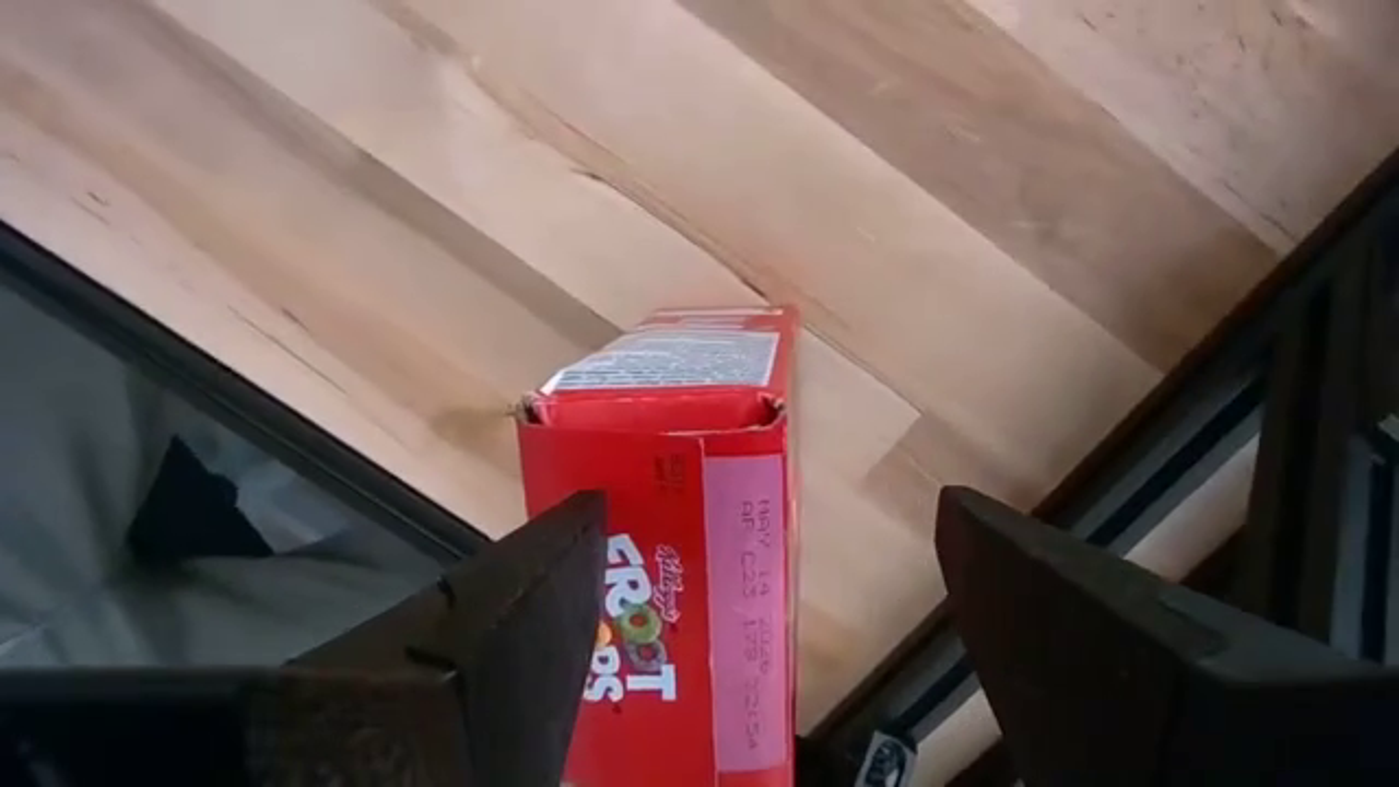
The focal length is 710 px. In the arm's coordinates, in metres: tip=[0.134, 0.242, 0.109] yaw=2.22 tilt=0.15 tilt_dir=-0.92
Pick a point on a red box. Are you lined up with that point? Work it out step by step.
Red box: at (672, 525)
Going straight down, the gripper lands at: (781, 516)
Gap right in the picture: about -0.017 m
Gap up in the picture: about -0.002 m
Picture right, in the arm's axes = (cos(yaw), sin(yaw)) = (cos(2.22), sin(2.22)) = (-0.605, 0.797)
Picture up, in the arm's axes = (-sin(yaw), cos(yaw)) = (-0.797, -0.605)
Move = gap right * picture right + gap up * picture up = -0.017 * (-0.605, 0.797) + (-0.002) * (-0.797, -0.605) = (0.012, -0.012) m
Goal = tip + move = (0.134, 0.242) + (0.012, -0.012) = (0.146, 0.230) m
Length of the move = sqrt(0.012^2 + (-0.012)^2) = 0.017 m
Lined up (within 0.02 m)? 0.017 < 0.02, so yes
